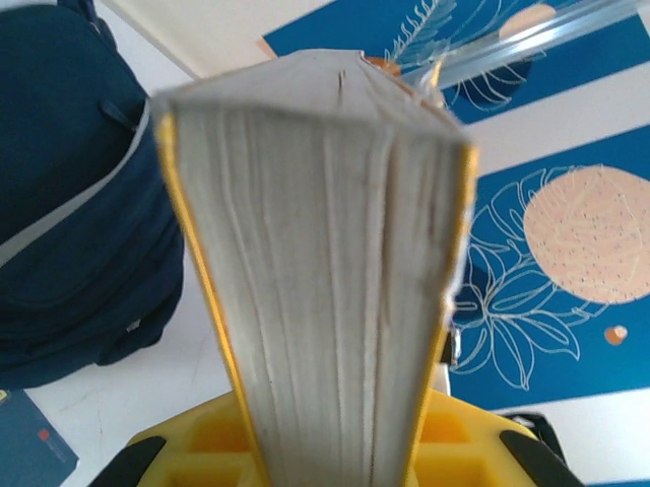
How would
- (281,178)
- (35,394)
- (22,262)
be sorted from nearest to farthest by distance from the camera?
(281,178) → (22,262) → (35,394)

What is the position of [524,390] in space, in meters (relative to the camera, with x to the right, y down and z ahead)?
(0.342, 0.257, 0.682)

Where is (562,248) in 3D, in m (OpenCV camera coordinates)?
(0.418, 0.012, 0.702)

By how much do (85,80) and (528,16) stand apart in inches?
30.40

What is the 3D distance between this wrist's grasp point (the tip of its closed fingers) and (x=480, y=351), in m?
0.701

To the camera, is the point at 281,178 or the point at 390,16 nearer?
the point at 281,178

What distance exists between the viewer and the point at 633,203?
67.6 centimetres

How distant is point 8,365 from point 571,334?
75.3 cm

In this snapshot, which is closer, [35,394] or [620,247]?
[35,394]

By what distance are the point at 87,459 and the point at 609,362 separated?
736 mm

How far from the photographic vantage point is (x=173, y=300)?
1.219 ft

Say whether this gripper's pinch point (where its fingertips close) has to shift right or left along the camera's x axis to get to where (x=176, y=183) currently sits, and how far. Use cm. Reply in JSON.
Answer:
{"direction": "left", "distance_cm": 2.0}

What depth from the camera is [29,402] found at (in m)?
0.297

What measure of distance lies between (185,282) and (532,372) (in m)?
0.589

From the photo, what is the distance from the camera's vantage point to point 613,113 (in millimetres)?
713

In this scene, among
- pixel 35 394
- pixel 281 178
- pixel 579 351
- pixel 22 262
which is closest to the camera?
pixel 281 178

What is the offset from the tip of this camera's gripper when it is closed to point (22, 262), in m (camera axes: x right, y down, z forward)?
(-0.184, -0.022, 0.144)

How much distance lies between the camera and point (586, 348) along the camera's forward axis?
66.1cm

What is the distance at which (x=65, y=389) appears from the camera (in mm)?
327

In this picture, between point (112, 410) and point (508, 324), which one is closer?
point (112, 410)

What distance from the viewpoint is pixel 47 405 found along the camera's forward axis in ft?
1.020

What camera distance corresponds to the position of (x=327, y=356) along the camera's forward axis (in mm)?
53

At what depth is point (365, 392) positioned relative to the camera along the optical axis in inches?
2.09

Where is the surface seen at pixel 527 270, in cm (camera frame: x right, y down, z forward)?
(36.3, 5.3, 71.5)

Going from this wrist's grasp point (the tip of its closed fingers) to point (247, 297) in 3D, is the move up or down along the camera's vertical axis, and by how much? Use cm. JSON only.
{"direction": "up", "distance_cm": 2.7}

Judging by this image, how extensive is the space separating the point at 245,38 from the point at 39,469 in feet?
2.030

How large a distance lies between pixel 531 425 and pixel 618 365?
44.9cm
